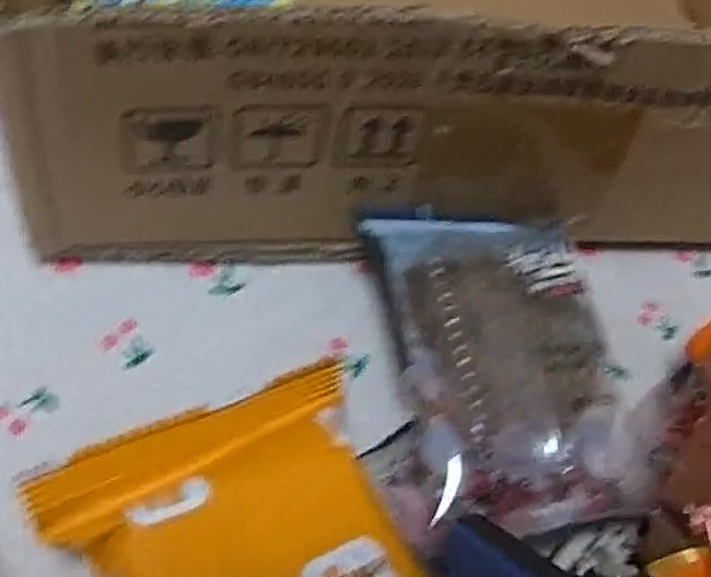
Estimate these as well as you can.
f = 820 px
**Locate the cardboard box with one point.**
418,120

**Give a pixel on an orange packet, and its distance along the optical axis in centimeters.**
264,567, 14 centimeters

